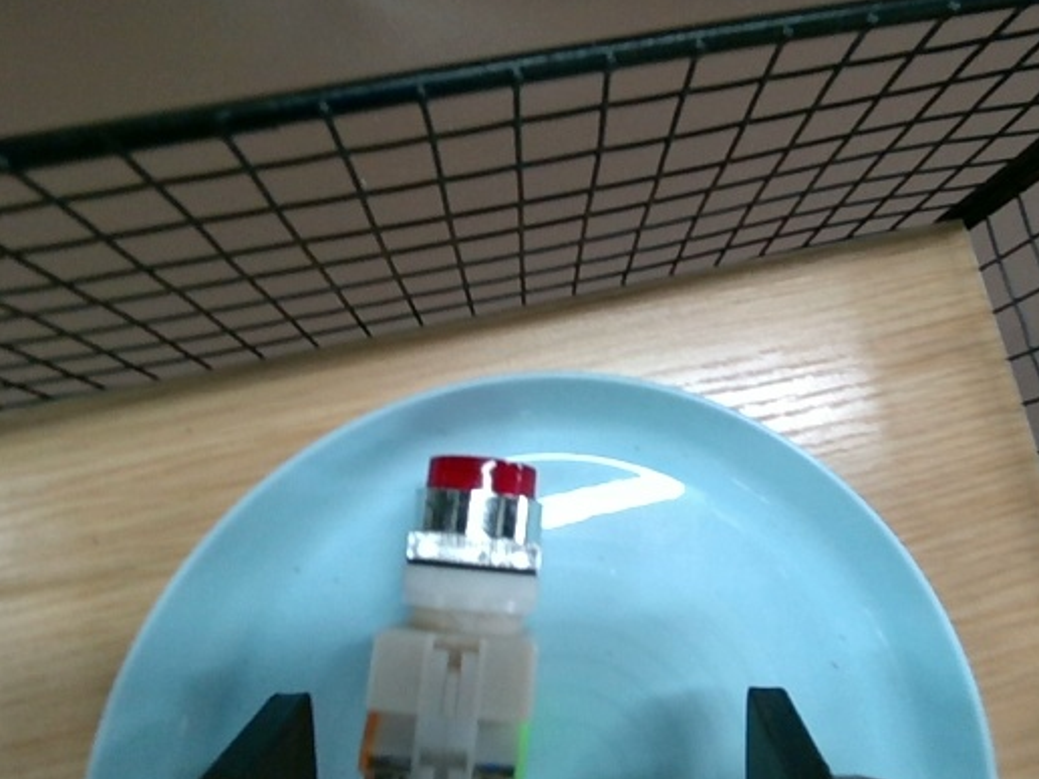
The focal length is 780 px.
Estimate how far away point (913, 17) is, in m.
0.112
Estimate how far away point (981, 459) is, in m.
0.205
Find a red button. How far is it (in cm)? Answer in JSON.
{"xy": [466, 474], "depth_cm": 16.1}
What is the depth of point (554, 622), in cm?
18.2
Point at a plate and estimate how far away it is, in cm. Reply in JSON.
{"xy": [717, 568], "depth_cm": 18.7}
